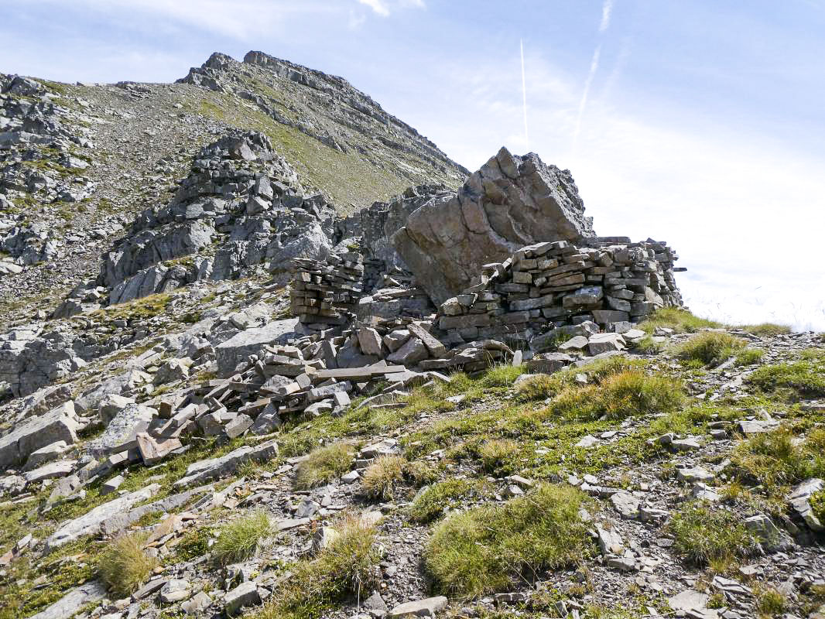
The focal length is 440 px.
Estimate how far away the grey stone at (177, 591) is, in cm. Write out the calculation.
Edges: (159, 591), (191, 591)
Actual size ≈ 32.0 cm
Size in the image = 191 − 159 = 32 px
Distance = focal length × actual size / size in the image = 440 × 32.0 / 32 = 440.0 cm
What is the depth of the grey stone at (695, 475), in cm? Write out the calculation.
Edges: (677, 476), (714, 474)
Actual size ≈ 38.9 cm
Size in the image = √((714 − 677)² + (476 − 474)²) = 37 px
Distance = focal length × actual size / size in the image = 440 × 38.9 / 37 = 462.6 cm
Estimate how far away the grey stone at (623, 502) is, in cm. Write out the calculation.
Edges: (611, 503), (640, 503)
Actual size ≈ 29.7 cm
Size in the image = 640 − 611 = 29 px
Distance = focal length × actual size / size in the image = 440 × 29.7 / 29 = 450.6 cm
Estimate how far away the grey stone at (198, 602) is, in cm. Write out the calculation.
Edges: (184, 612), (209, 595)
Actual size ≈ 28.6 cm
Size in the image = √((209 − 184)² + (612 − 595)²) = 30 px
Distance = focal length × actual size / size in the image = 440 × 28.6 / 30 = 419.5 cm
